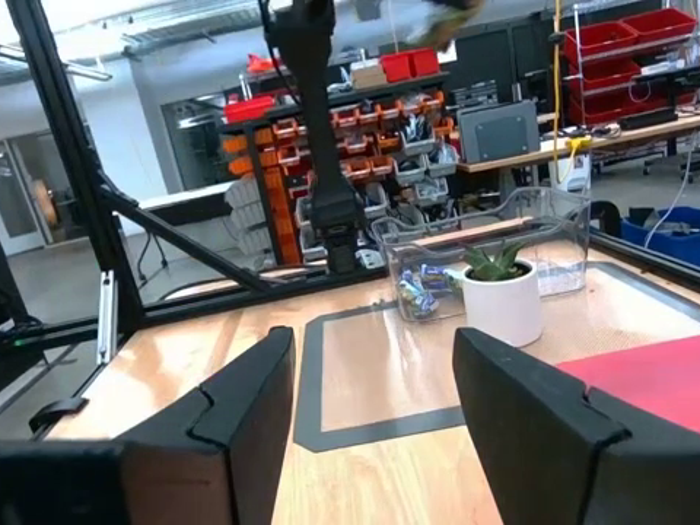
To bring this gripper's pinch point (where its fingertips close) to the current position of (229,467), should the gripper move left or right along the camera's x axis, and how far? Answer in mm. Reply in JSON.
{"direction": "left", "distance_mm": 21}

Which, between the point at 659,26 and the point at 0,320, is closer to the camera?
the point at 0,320

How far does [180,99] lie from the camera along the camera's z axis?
5008 millimetres

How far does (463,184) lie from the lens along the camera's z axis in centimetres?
248.6

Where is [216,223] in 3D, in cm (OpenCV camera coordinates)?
(-143.3, -41.2, 500.2)

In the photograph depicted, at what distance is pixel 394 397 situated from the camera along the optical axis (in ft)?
1.448

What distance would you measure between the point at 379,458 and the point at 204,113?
5.229m

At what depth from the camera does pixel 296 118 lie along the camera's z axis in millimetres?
2428

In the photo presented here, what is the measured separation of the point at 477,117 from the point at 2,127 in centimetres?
459.5

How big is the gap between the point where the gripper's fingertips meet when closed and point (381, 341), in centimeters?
45.2

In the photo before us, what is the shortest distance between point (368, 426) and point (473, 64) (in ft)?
16.173

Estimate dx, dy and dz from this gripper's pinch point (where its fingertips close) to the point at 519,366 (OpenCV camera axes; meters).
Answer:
(0.024, -0.001, -0.026)

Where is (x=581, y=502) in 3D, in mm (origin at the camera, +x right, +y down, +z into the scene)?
(31, 32, 63)

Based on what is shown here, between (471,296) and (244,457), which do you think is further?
(471,296)

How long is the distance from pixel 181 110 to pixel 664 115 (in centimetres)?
435.2

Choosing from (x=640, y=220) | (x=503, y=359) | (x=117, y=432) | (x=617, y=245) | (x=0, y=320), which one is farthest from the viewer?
(x=640, y=220)

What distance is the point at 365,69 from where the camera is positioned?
7.271 ft

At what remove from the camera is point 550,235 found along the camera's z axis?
0.540 m

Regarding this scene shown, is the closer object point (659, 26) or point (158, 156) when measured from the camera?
point (659, 26)

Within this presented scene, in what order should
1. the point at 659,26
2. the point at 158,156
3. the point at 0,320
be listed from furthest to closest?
the point at 158,156
the point at 659,26
the point at 0,320

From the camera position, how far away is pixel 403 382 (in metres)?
0.463

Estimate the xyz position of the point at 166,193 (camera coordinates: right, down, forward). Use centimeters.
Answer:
(-201.8, -76.1, 510.8)

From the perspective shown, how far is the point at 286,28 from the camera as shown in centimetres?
59.7

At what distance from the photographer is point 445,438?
375mm

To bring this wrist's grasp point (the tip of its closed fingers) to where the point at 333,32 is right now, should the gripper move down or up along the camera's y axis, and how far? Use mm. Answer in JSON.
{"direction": "up", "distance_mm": 326}

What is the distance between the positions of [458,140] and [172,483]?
245.9 centimetres

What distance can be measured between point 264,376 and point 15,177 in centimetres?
562.3
